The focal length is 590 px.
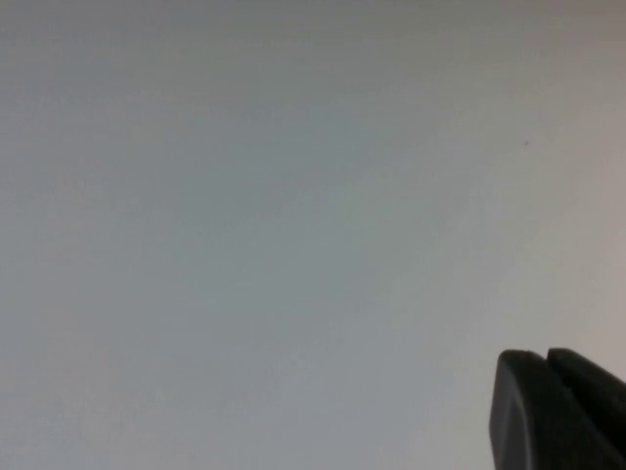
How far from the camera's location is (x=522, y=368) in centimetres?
10.3

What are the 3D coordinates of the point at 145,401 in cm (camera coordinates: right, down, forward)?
(-11.0, 10.4, 38.7)

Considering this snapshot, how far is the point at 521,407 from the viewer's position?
95mm

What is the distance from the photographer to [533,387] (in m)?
0.095

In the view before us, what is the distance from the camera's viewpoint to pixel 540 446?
7.9 cm

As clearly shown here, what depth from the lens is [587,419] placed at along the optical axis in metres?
0.085

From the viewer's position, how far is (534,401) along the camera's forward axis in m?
0.091

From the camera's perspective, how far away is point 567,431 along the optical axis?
0.082m

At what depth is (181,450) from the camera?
384 millimetres

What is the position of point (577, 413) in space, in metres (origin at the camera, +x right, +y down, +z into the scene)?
(0.038, 0.025, 0.087)

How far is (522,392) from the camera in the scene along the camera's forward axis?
9.6cm
